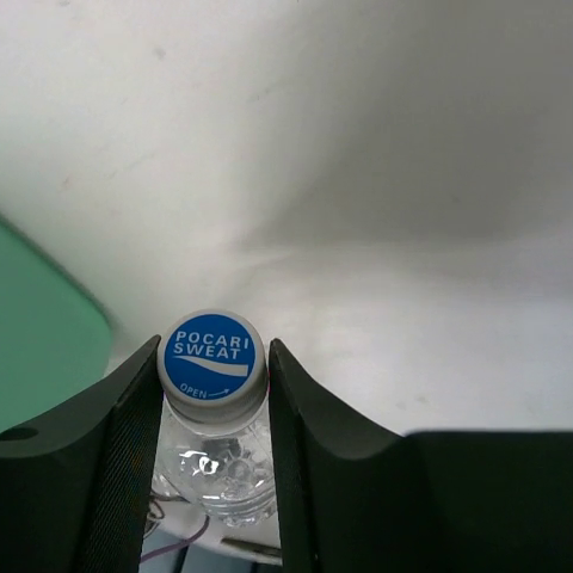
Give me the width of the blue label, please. ~2.5 centimeters
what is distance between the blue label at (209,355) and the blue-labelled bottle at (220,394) ~1.2 centimeters
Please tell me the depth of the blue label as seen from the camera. ~12.7 centimeters
